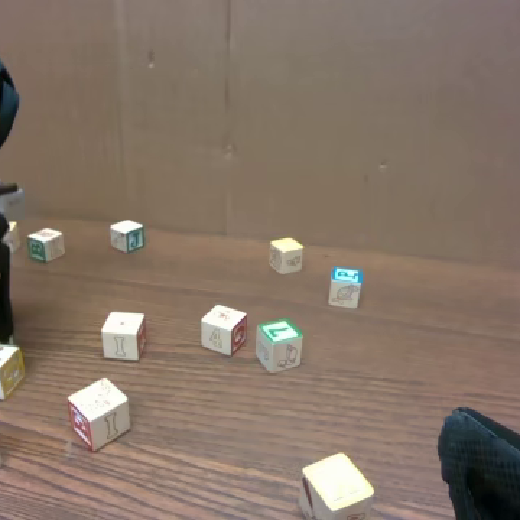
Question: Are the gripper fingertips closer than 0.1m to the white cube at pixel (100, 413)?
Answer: nope

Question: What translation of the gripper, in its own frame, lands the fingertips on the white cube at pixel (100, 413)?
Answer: left: 0.078m; down: 0.149m; forward: 0.164m

